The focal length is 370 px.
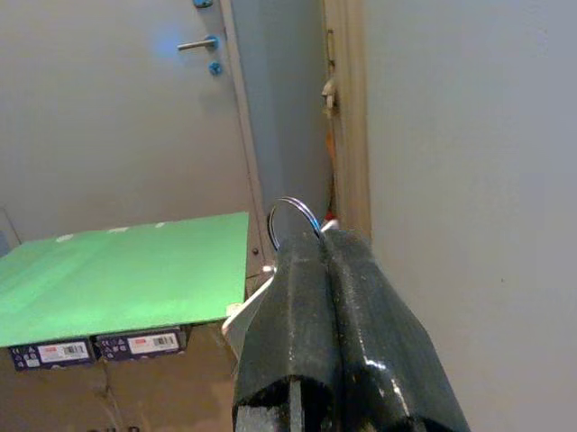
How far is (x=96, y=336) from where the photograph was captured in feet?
1.855

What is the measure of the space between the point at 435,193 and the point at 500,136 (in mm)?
147

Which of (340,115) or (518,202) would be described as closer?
(518,202)

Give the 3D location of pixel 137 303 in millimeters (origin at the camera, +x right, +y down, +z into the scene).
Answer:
(-263, 149, 626)

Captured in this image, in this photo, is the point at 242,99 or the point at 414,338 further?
the point at 242,99

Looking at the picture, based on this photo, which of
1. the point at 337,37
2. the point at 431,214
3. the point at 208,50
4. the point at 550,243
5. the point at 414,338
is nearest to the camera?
the point at 414,338

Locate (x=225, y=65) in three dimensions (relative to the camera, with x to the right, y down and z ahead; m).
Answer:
(-0.230, -0.526, 1.279)

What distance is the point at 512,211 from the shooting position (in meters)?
0.411

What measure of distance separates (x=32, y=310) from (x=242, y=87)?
3.143 feet

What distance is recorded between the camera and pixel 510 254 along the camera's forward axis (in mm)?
426

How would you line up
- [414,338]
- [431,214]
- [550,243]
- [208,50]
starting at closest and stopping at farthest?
[414,338] < [550,243] < [431,214] < [208,50]

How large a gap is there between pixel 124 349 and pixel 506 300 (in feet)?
1.797

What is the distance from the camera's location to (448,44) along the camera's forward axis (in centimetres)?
45.0

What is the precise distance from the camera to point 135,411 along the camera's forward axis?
713 mm

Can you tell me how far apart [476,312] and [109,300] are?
590 mm

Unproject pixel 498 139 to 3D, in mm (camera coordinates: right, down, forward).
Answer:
(228, -86, 407)

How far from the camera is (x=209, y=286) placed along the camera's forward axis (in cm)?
65.4

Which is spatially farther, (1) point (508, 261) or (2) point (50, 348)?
(2) point (50, 348)

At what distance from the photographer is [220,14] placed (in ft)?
4.013

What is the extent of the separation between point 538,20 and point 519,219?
0.644 feet

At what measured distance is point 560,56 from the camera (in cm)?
32.4

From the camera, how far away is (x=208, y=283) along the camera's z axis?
2.189 feet

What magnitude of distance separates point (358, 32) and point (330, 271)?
0.947m
